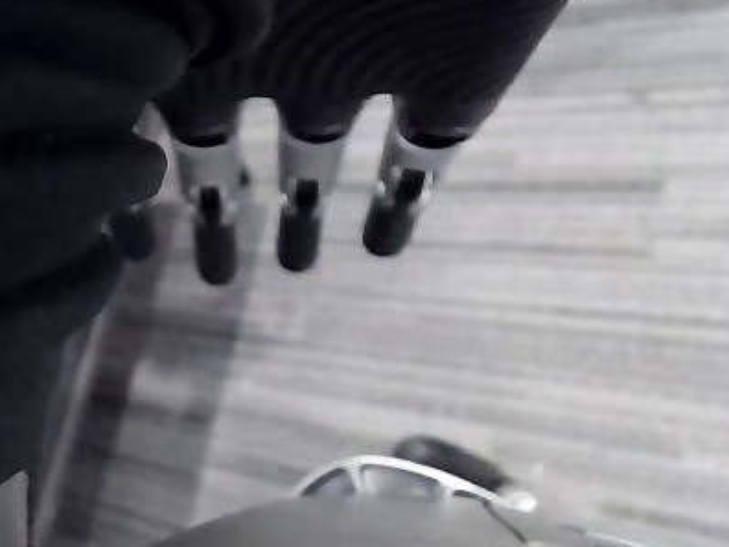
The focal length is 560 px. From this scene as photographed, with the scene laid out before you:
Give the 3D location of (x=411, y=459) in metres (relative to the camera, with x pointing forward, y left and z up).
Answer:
(0.558, -0.047, -0.185)

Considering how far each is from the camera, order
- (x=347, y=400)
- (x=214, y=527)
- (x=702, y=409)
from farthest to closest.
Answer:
1. (x=347, y=400)
2. (x=702, y=409)
3. (x=214, y=527)

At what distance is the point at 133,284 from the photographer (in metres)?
0.721

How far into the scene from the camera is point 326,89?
9.7 cm

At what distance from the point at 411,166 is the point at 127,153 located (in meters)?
0.092

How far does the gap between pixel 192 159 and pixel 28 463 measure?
96 mm

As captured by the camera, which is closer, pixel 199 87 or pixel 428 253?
pixel 199 87

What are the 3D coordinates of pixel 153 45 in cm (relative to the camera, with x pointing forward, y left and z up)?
(5.6, 2.1, 2.3)

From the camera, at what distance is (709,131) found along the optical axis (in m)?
0.590

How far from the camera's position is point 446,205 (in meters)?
0.636

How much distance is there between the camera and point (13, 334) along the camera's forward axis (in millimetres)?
55

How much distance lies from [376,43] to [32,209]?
0.055m

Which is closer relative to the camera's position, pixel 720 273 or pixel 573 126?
pixel 720 273

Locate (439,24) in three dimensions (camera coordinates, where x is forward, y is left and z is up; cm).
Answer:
(8.4, -1.0, 3.4)

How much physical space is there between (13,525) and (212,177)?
0.107 meters

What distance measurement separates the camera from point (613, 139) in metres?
0.611

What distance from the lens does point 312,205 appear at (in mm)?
173

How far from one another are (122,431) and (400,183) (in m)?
0.623

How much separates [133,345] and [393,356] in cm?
34.4

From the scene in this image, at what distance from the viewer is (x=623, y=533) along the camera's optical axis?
0.499 meters

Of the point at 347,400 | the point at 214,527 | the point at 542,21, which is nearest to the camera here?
the point at 542,21

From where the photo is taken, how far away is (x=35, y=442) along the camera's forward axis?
6.8cm
